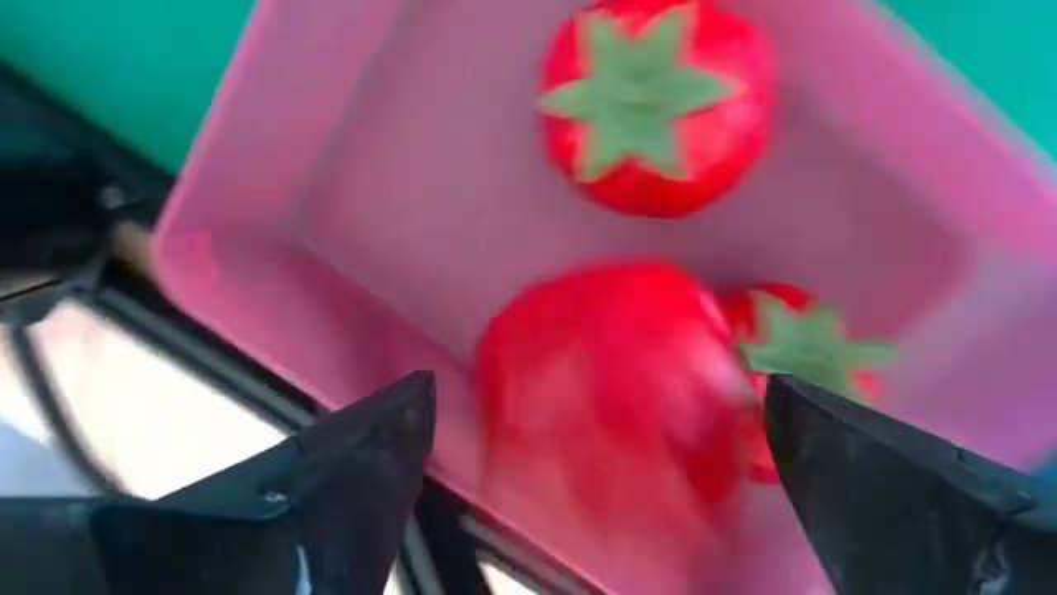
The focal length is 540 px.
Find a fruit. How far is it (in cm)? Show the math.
Location: (658, 66)
Opposite edges: (542, 109), (773, 109)
Span in pixels = 773 - 542 = 231 px
Real span ≈ 6.7 cm
Depth = focal length × real span / span in pixels = 540 × 6.7 / 231 = 15.7 cm
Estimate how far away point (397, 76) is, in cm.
20.8
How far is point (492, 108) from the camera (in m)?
0.21
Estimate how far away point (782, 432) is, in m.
0.10
